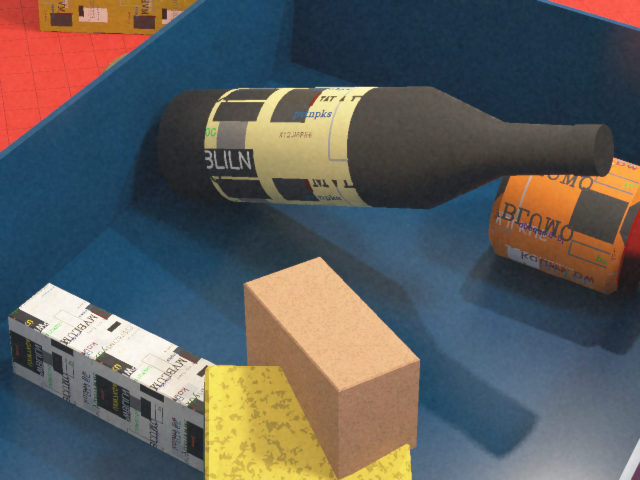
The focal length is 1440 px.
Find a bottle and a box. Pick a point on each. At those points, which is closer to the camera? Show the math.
Bottle: at (358, 146), depth: about 87.3 cm
Box: at (335, 363), depth: about 70.5 cm
Compare the depths: 70.5 < 87.3
Closer to the camera: box
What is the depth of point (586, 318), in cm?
92.9
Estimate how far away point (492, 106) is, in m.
1.08
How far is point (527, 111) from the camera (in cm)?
106.9
